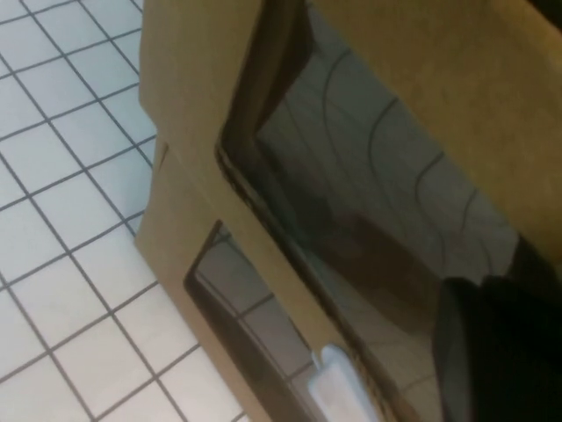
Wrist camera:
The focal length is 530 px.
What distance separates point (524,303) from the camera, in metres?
The camera sees point (524,303) at a depth of 0.100 m.

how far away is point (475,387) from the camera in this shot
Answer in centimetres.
From where the picture was taken, point (475,387) is about 7.5 cm away.

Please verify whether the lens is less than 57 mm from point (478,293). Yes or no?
No.

